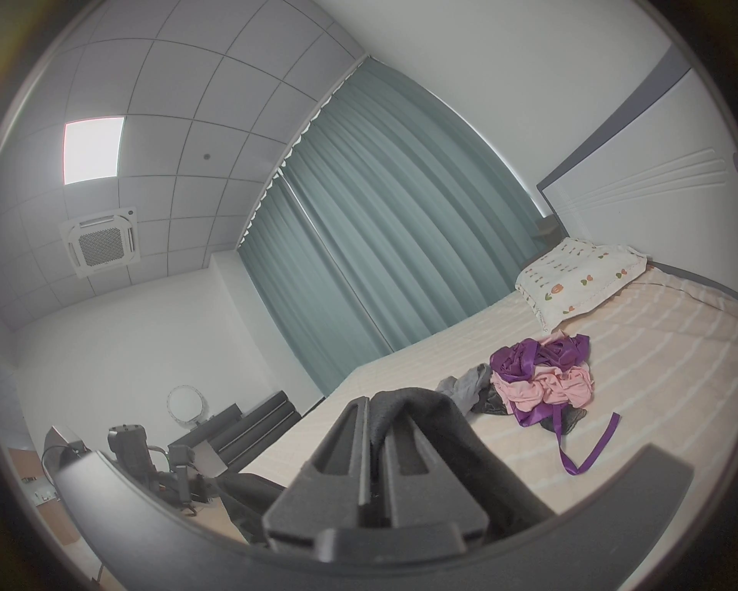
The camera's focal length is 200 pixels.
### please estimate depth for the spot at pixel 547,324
1.7 ft

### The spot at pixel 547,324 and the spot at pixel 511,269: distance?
3.1 ft

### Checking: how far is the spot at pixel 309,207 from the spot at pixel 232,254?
6.1 ft

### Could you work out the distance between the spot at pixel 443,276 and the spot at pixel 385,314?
2.1 ft

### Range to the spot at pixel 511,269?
4.2 ft

